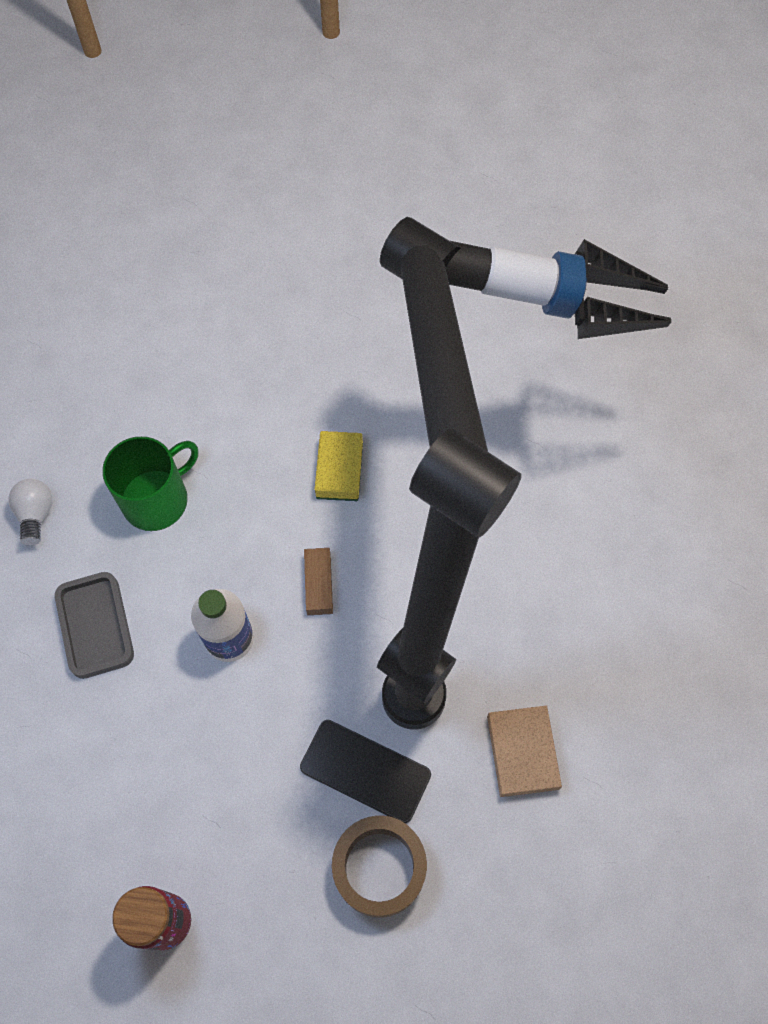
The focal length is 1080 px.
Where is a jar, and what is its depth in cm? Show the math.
Pixel: (151, 918)
Opposite edges: (151, 886), (151, 949)
Size in the image = 949 - 886 = 63 px
Real size ≈ 6.3 cm
Depth = focal length × real size / size in the image = 1080 × 6.3 / 63 = 108.0 cm
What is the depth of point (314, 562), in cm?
134.4
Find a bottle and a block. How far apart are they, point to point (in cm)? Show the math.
Bottle: pixel (222, 625), depth ≈ 121.8 cm
Block: pixel (318, 581), depth ≈ 133.4 cm
Difference across the image ≈ 11.0 cm
Depth difference = 133.4 - 121.8 = 11.6 cm
Total distance = √(difference across the image² + depth difference²) = √(11.0² + 11.6²) = 16.0 cm
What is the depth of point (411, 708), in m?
1.248
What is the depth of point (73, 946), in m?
1.192
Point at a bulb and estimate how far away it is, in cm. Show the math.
Pixel: (30, 508)
Opposite edges: (30, 479), (30, 544)
Size in the image = 544 - 479 = 65 px
Real size ≈ 8.2 cm
Depth = focal length × real size / size in the image = 1080 × 8.2 / 65 = 136.2 cm
